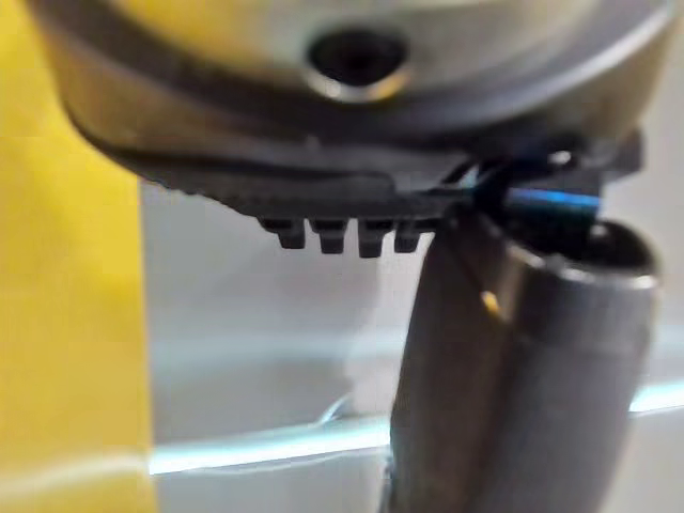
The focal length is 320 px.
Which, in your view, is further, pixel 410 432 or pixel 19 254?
pixel 19 254

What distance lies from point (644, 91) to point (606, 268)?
0.06 meters

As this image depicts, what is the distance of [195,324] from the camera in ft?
0.61

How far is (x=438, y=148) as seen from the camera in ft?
0.15

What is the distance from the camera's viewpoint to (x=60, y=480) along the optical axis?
125mm

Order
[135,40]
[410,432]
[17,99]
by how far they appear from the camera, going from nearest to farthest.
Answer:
1. [135,40]
2. [410,432]
3. [17,99]

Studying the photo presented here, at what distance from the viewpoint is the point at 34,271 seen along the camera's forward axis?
117 mm

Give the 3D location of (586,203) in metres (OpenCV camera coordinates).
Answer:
(0.034, -0.010, 0.047)

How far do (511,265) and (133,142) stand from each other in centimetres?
5.7

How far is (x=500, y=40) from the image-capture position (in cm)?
3.9

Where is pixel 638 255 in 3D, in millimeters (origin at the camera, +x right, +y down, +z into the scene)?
(39, -2, 45)

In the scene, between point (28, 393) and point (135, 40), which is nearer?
point (135, 40)

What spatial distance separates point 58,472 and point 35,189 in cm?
11.0

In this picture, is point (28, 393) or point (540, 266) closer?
point (540, 266)

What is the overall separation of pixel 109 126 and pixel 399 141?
0.04 m

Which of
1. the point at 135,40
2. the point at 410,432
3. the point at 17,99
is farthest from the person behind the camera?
the point at 17,99

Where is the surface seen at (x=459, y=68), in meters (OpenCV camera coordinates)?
(0.013, -0.026, 0.040)

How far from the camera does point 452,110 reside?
42 mm

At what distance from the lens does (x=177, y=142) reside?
4.7 cm

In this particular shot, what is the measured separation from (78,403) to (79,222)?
73 millimetres

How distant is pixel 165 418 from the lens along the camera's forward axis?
0.616ft

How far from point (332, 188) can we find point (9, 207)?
0.414 ft

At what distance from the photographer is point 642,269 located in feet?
0.13
